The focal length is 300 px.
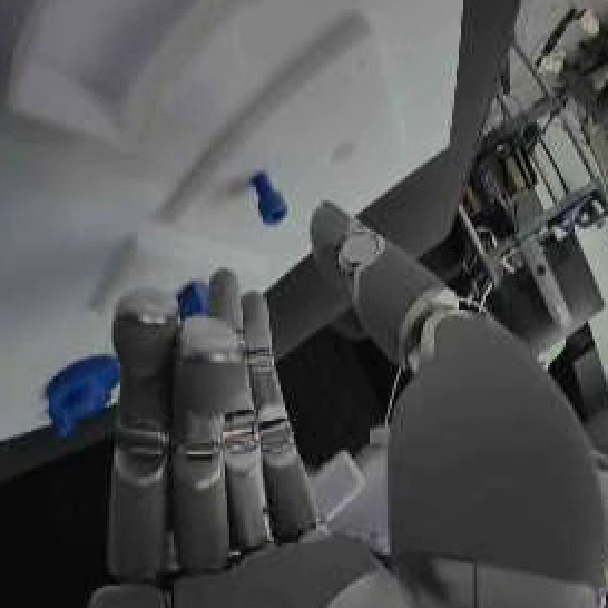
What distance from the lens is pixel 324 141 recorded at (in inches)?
6.00

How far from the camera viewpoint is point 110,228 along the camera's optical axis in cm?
12.0

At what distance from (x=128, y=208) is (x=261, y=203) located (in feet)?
0.199

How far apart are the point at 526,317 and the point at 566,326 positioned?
19.6 centimetres

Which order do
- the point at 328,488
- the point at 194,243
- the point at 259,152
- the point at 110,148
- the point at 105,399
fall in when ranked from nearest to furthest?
1. the point at 110,148
2. the point at 259,152
3. the point at 194,243
4. the point at 105,399
5. the point at 328,488

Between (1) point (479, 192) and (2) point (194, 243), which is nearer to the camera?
(2) point (194, 243)

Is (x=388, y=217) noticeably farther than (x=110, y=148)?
Yes

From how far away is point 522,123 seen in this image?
94.4 cm

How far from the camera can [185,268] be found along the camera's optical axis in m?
0.183

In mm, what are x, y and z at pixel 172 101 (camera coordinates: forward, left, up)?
(93, 46, 58)

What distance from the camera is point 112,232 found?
12.3 cm

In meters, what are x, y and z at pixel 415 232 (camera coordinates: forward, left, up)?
(0.445, -0.171, 0.093)

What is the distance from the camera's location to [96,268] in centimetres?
13.3

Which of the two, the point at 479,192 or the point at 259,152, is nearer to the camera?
the point at 259,152

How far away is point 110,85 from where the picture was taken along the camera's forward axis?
0.075 m

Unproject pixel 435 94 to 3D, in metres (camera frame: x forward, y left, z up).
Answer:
(0.164, -0.080, 0.109)

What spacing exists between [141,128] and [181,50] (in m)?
0.027

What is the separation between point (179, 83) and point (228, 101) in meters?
0.022

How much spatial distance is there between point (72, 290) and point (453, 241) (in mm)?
1404

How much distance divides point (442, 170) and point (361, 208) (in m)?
0.099

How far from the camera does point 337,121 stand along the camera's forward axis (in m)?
0.144

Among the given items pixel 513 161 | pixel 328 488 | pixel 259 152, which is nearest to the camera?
pixel 259 152

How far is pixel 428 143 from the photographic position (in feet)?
0.715
